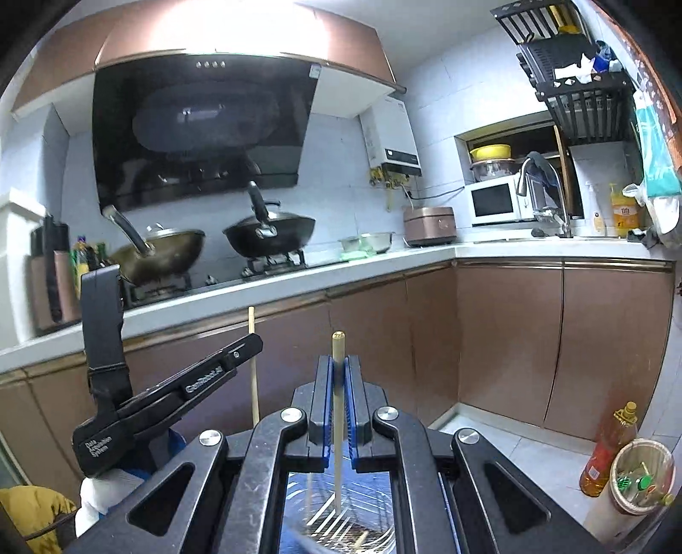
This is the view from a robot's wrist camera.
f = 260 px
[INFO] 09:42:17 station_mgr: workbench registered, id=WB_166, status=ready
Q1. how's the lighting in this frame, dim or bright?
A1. Bright, with glare up top

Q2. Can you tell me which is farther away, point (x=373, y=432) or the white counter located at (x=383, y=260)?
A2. the white counter located at (x=383, y=260)

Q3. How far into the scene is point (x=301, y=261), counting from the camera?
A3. 0.954 meters

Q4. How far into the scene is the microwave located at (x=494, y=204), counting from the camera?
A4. 1.193 meters

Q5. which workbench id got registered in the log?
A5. The registered workbench id is WB_166.

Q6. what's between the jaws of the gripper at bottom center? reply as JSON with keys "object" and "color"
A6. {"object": "thin stick", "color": "light tan"}

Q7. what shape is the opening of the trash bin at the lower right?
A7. The bin's opening is round.

